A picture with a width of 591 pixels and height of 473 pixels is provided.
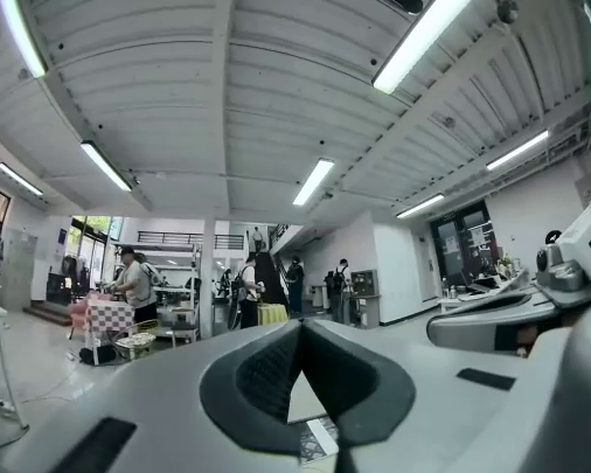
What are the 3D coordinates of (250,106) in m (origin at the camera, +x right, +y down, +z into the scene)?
(-0.488, -1.397, 1.606)

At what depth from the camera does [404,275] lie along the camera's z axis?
3.879 metres

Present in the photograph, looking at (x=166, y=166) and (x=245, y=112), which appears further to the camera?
(x=166, y=166)

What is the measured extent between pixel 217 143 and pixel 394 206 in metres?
4.108

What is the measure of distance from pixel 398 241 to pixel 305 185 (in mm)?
3123

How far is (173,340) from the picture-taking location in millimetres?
2213

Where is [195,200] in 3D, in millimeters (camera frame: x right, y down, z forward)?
(-2149, -778, 3451)

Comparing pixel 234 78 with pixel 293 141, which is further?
pixel 293 141

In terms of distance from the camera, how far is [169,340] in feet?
8.403

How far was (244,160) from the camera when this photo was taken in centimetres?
245.9

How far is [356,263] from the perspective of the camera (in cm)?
430.4

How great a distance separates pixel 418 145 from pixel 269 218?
3.408 metres

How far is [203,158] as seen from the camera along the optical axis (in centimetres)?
230.0

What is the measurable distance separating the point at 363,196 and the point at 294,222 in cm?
179.7

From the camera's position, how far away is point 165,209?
3.533 m

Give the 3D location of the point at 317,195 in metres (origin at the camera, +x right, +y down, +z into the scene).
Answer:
(0.454, -0.865, 3.618)

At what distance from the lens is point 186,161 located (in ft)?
7.566

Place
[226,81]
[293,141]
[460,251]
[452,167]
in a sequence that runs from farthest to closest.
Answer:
[460,251], [452,167], [293,141], [226,81]

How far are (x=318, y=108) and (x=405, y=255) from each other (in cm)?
401.4

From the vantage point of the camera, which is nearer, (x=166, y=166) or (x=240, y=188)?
(x=166, y=166)

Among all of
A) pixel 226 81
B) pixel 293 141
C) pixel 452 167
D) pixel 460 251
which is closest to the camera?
pixel 226 81

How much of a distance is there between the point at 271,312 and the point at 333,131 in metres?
2.898

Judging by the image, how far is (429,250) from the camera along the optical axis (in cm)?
445.6
